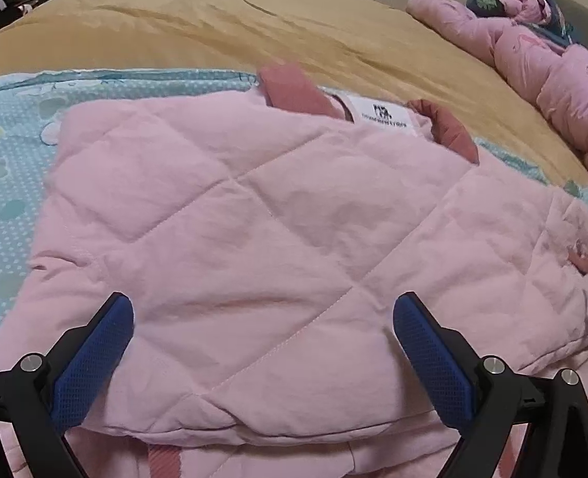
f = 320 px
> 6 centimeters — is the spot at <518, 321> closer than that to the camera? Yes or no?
no
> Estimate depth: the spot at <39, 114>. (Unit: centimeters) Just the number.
22.5
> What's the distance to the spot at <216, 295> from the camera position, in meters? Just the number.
0.110
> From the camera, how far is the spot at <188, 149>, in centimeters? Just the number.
14.7
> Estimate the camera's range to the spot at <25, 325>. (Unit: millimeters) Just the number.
86
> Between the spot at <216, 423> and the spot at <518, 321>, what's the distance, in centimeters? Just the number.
14.0
